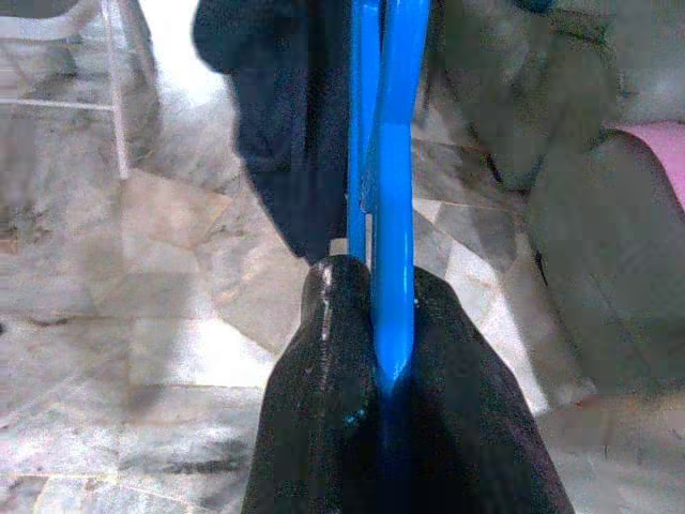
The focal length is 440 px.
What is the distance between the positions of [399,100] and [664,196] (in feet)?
2.70

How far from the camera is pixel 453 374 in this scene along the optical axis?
6.0cm

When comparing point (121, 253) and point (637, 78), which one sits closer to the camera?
point (637, 78)

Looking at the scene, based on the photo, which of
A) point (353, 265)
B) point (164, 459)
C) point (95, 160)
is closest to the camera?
point (353, 265)

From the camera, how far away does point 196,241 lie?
1.06 m

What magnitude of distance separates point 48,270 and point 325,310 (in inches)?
43.58

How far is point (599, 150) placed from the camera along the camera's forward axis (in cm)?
84.8

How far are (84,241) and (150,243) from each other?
15.1cm

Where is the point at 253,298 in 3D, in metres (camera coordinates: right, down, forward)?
(-0.210, 0.093, 0.984)

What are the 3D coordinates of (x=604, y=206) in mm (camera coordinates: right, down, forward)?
(499, -99, 832)

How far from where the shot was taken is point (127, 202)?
1119mm

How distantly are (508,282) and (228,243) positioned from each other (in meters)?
0.72

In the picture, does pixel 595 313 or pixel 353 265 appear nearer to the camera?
pixel 353 265

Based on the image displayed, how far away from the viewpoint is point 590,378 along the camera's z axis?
3.082 feet

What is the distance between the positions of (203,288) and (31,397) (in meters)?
0.37

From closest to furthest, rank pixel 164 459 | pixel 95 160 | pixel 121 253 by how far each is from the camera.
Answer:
pixel 164 459 < pixel 121 253 < pixel 95 160

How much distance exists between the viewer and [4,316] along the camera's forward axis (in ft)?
2.89

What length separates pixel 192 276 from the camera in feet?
3.27

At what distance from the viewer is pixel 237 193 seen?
1.19 metres

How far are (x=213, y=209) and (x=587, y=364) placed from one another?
3.169 ft

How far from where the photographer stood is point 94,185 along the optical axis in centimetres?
114.3

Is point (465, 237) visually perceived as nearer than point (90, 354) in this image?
No

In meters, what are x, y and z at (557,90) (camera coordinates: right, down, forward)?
(0.497, -0.392, 1.012)
